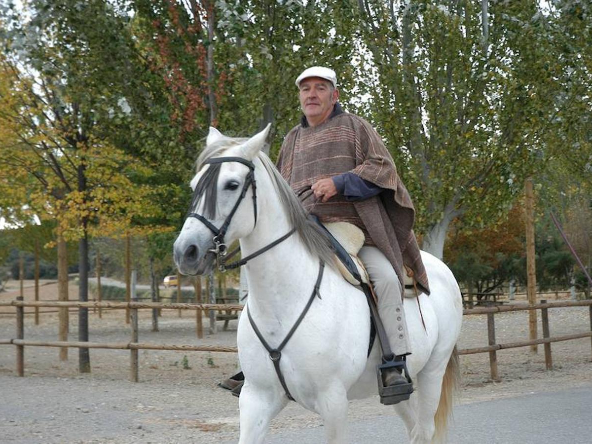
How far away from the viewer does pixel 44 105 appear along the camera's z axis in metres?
14.0

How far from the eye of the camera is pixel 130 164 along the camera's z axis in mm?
14385

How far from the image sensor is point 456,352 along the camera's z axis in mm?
5935

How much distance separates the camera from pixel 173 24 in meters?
12.7

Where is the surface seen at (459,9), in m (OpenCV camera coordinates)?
(2.96, -3.84, 14.08)

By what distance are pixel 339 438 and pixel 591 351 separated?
12.5 meters

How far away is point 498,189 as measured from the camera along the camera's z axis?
14.1 m

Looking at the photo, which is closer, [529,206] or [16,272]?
[529,206]

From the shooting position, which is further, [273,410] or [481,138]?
[481,138]

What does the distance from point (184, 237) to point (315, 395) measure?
1.13 m

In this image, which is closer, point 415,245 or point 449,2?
point 415,245

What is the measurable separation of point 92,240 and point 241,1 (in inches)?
860

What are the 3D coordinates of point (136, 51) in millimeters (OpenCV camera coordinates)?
(-2603, -2789, 12776)

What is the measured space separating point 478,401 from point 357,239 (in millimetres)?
6472

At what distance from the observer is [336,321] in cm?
401

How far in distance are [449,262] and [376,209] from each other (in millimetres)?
26189

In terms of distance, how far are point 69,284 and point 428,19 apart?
46.1m

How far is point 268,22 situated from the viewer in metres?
11.9

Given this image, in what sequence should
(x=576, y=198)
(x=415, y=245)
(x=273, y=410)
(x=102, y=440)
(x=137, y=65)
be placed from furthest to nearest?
(x=576, y=198), (x=137, y=65), (x=102, y=440), (x=415, y=245), (x=273, y=410)

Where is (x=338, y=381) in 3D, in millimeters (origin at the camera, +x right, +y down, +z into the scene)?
(213, 802, 3931)

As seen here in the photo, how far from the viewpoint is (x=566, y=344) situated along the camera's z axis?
18.4 meters

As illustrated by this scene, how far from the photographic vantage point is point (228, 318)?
866 inches

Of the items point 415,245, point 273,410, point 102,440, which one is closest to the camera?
point 273,410
